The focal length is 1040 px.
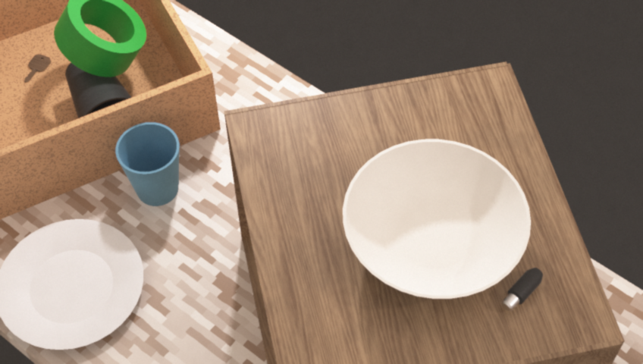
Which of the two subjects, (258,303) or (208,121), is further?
(208,121)

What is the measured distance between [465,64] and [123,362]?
4.789 ft

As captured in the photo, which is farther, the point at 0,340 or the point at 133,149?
the point at 0,340

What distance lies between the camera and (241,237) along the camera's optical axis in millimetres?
1317

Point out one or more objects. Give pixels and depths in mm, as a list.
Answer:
- cup [151, 155]: 1351 mm
- plate [70, 283]: 1283 mm

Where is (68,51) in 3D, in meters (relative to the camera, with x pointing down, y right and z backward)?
(-0.168, -0.327, -1.350)

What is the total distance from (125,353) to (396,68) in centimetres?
138.6

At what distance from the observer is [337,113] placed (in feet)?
3.613

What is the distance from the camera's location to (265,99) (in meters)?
1.445

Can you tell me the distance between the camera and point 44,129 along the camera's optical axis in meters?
1.416

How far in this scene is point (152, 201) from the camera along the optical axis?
1.336 meters

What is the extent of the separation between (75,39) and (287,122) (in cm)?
38.7

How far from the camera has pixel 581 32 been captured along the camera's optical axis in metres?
2.532

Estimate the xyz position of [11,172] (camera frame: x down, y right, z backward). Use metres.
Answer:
(-0.012, -0.380, -1.281)

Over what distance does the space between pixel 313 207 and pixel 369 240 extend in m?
0.073

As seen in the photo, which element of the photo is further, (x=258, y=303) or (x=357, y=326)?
(x=258, y=303)

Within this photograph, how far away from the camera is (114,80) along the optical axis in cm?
137.8

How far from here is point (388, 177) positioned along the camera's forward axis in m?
1.030
